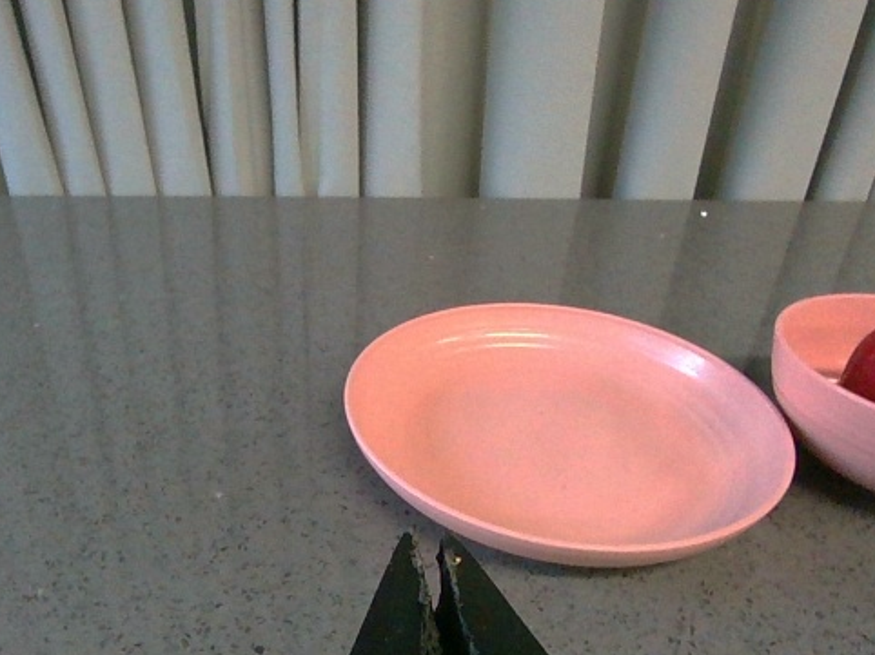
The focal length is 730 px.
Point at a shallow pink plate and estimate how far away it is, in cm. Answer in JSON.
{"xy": [563, 434], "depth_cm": 34.4}
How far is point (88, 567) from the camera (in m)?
0.278
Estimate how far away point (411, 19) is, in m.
0.592
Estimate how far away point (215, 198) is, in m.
0.692
